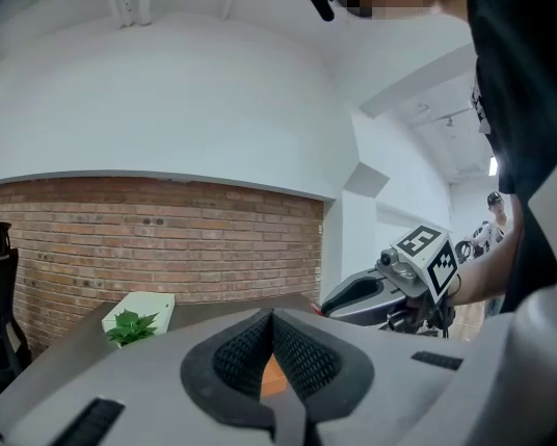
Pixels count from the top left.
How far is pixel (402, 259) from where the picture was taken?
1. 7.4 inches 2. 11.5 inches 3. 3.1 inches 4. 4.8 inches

1.

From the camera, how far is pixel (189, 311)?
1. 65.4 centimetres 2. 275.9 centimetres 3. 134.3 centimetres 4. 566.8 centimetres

1.

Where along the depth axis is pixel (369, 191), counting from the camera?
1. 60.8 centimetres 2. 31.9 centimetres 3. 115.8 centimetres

3.

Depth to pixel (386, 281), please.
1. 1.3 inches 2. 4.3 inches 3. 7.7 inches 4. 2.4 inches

3.

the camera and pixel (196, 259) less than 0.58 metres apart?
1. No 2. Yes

1.

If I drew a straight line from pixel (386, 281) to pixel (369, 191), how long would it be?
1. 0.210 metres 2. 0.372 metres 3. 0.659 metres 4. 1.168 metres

4.

